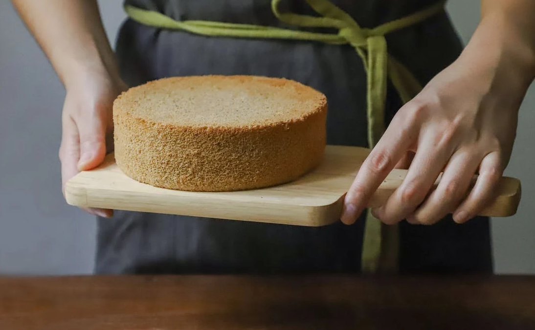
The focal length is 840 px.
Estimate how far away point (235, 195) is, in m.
0.649
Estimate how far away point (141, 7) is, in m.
0.830
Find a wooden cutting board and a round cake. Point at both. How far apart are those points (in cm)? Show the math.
Wooden cutting board: at (257, 203), depth ≈ 63.8 cm
Round cake: at (219, 131), depth ≈ 64.1 cm
Difference in the image plane ≈ 6.2 cm
Depth difference = 64.1 - 63.8 = 0.3 cm
Total distance = √(difference in the image plane² + depth difference²) = √(6.2² + 0.3²) = 6.2 cm
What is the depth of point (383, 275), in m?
0.817
